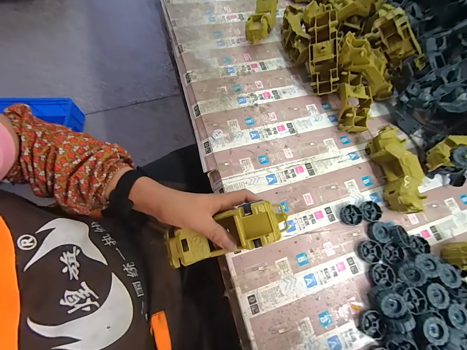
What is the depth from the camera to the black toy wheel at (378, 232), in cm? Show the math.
Edge pixels: (366, 232), (389, 232)
Actual size across the view ≈ 4.2 cm
Apparent size = 389 − 366 = 23 px
Focal length ≈ 210 px
Distance = focal length × actual size ÷ apparent size = 210 × 4.2 ÷ 23 = 38.3 cm
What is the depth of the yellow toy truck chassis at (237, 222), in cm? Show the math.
Edge pixels: (168, 252), (287, 215)
Actual size across the view ≈ 16.7 cm
Apparent size = √((287 − 168)² + (252 − 215)²) = 125 px
Distance = focal length × actual size ÷ apparent size = 210 × 16.7 ÷ 125 = 28.1 cm
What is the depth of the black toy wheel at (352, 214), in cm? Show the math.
Edge pixels: (339, 214), (362, 214)
Actual size across the view ≈ 4.4 cm
Apparent size = 362 − 339 = 23 px
Distance = focal length × actual size ÷ apparent size = 210 × 4.4 ÷ 23 = 40.2 cm
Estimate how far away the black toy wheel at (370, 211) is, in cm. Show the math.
Edge pixels: (367, 201), (375, 221)
Actual size across the view ≈ 4.3 cm
Apparent size = √((375 − 367)² + (221 − 201)²) = 22 px
Distance = focal length × actual size ÷ apparent size = 210 × 4.3 ÷ 22 = 41.0 cm
